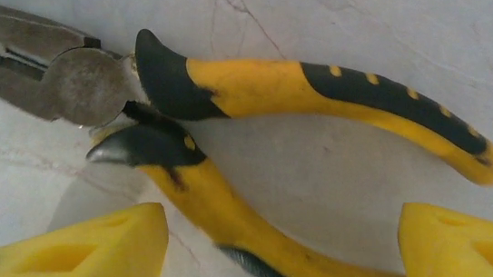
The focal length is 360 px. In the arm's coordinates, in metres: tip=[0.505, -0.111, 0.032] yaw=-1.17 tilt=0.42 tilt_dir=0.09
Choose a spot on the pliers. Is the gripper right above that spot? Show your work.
Pliers: at (55, 73)
Spot straight below the gripper: (282, 222)
Gap right in the image ≈ -0.052 m
Gap up in the image ≈ 0.039 m
Image right, in the arm's axes = (cos(yaw), sin(yaw)) = (cos(-1.17), sin(-1.17)) = (0.390, -0.921)
Image up, in the arm's axes = (-sin(yaw), cos(yaw)) = (0.921, 0.390)
Move = gap right × image right + gap up × image up = -0.052 × (0.390, -0.921) + 0.039 × (0.921, 0.390) = (0.016, 0.063) m
Goal = tip + move = (0.505, -0.111) + (0.016, 0.063) = (0.521, -0.048) m
Distance to move = √(0.016² + 0.063²) = 0.065 m
Lined up (within 0.02 m)? 0.065 ≥ 0.02, so no
